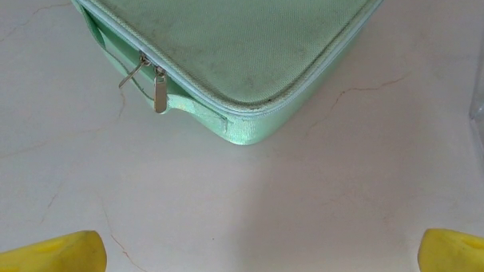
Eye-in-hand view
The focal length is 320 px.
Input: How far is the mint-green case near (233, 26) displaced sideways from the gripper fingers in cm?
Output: 1.9cm left
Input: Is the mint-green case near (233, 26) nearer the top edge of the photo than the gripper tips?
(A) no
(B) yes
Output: (B) yes
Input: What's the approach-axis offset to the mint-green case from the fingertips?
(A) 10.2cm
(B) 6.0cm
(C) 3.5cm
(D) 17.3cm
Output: (D) 17.3cm
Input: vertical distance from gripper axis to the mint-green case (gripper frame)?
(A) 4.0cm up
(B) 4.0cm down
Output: (A) 4.0cm up
